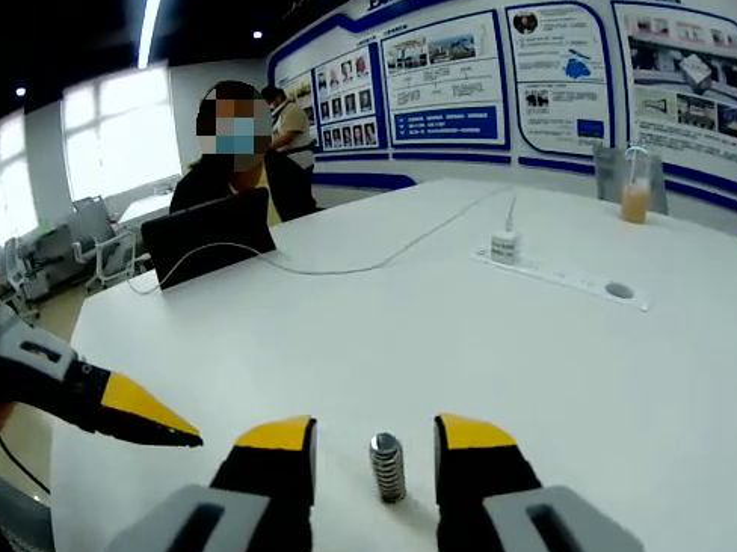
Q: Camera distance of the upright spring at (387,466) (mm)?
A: Looks like 129 mm.
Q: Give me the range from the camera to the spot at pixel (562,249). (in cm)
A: Looks like 43.4 cm.
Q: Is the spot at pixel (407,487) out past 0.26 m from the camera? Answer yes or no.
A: No
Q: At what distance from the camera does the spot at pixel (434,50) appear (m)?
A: Looks like 1.995 m.
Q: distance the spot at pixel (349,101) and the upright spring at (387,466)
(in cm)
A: About 338.0 cm, straight-line.
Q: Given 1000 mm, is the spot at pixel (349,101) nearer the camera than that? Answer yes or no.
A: No
